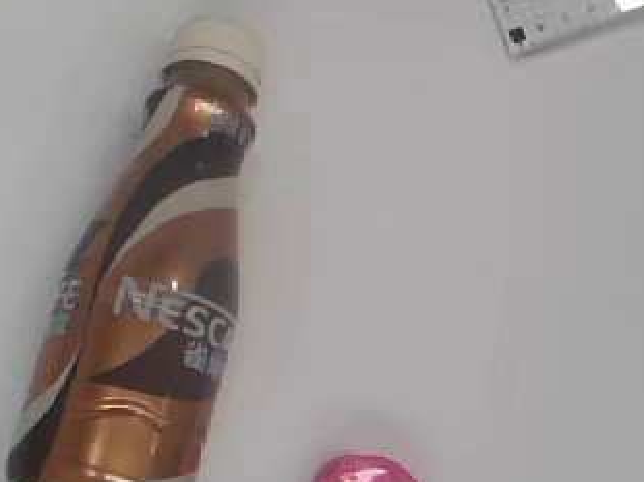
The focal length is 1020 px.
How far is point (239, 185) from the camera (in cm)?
33.2
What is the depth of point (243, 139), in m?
0.328
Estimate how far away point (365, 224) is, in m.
0.368
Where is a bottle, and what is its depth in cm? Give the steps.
Position in the image: (143, 319)
Endpoints: (76, 244), (237, 287)
Size in pixels = sqrt((237 - 76)^2 + (287 - 244)^2) = 167 px
True size ≈ 5.1 cm
Depth = focal length * true size / size in pixels = 1020 * 5.1 / 167 = 31.1 cm
